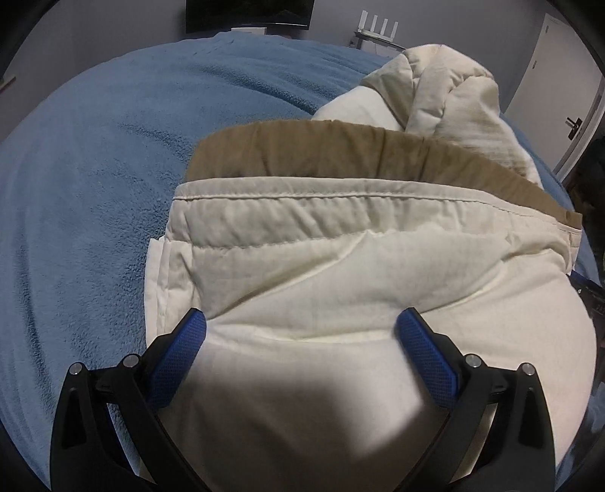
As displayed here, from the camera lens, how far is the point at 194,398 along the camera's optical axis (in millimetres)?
86

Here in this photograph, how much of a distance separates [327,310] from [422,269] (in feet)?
0.158

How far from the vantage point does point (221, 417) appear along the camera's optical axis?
82mm

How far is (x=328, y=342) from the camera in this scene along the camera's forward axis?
0.103 metres

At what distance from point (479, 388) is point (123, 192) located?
237mm

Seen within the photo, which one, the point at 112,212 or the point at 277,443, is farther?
the point at 112,212

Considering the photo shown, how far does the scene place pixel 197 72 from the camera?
0.260 meters

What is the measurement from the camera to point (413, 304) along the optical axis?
10.4 cm

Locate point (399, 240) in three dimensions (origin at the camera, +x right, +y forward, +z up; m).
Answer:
(0.045, 0.101, 0.005)

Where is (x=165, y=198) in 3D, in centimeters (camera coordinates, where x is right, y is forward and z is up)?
(-9.9, 14.8, 3.8)

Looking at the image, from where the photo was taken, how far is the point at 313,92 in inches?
10.13

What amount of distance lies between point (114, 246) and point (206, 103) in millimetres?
189

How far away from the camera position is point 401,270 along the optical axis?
99mm

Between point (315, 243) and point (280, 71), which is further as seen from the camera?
point (280, 71)

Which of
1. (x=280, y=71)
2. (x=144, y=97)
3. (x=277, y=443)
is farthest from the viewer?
(x=280, y=71)

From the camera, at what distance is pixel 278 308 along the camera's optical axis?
103 millimetres
